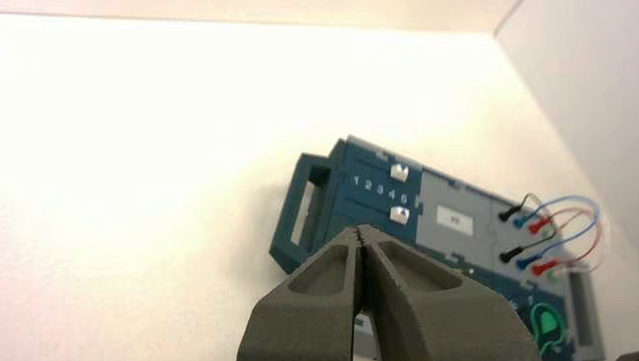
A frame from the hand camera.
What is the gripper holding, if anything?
Nothing visible

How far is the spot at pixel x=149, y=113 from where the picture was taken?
around 48.4 cm

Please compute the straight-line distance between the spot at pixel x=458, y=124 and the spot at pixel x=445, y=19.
around 20.6 cm

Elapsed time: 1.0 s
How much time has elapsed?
The elapsed time is 1.0 s.

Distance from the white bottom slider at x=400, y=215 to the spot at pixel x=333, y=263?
around 36.4 cm

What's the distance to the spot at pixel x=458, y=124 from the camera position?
around 63.3 cm

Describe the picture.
A dark gripper is seen above a pale surface, with a dark blue and grey panel bearing numbers, white knobs and coloured wires.

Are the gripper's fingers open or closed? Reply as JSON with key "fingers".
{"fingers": "closed"}

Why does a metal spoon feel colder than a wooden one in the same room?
Metal conducts heat away from your hand faster than wood does.

